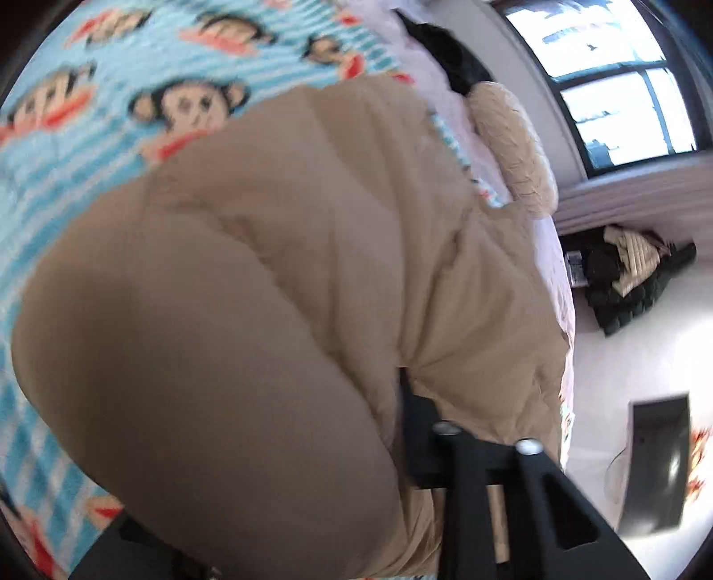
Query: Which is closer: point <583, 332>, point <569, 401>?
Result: point <569, 401>
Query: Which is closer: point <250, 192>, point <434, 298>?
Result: point <250, 192>
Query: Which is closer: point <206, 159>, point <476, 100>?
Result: point <206, 159>
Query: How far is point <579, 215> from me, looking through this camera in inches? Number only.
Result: 48.2
